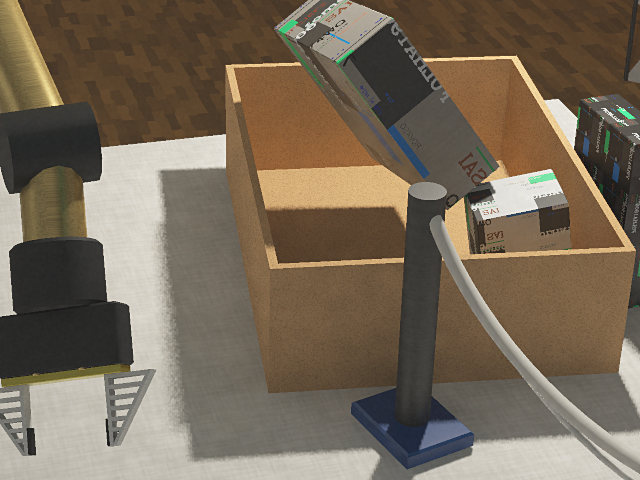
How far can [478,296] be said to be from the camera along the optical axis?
114.8 centimetres

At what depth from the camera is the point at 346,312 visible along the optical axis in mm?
1293

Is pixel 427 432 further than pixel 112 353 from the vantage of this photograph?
Yes

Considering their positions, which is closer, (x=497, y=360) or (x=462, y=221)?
(x=497, y=360)

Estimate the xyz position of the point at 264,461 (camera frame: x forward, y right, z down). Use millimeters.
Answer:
(1243, -43, 172)

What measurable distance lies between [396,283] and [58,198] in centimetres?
30.9

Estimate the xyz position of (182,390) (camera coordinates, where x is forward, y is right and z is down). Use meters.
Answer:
(1.322, -0.114, 0.124)

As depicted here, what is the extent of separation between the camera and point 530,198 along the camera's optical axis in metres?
1.357

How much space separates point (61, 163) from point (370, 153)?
1.621 ft

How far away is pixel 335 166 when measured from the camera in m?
1.672

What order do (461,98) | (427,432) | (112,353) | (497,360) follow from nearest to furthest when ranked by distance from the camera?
1. (112,353)
2. (427,432)
3. (497,360)
4. (461,98)

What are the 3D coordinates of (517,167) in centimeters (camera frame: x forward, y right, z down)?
(163.4, 20.2, -7.4)

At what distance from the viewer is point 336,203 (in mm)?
1604

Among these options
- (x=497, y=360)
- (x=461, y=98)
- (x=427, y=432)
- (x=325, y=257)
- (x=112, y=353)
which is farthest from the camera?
(x=461, y=98)

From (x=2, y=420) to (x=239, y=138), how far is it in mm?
459

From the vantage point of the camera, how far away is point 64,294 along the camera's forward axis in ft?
3.552

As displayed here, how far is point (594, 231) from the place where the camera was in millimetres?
1387

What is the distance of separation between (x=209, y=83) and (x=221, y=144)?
72.84 inches

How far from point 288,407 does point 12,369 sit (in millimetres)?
281

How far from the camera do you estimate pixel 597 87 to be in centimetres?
358.4

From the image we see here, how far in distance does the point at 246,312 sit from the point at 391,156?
0.190 metres

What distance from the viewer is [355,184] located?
1.640 metres

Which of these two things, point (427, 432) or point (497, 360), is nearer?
point (427, 432)
